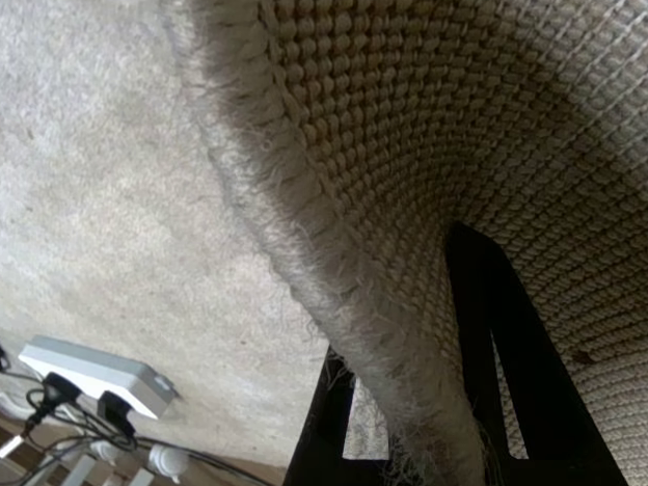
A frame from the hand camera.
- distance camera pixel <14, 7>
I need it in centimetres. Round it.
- Approx. 29 centimetres.
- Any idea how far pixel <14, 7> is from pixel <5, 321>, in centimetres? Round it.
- Approx. 56 centimetres.
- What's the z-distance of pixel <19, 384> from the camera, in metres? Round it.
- Approx. 1.08 metres.
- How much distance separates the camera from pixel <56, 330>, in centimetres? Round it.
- Approx. 70 centimetres.
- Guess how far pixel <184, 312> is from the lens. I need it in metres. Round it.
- Approx. 0.47 metres.
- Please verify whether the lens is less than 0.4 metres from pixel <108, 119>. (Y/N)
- Y.
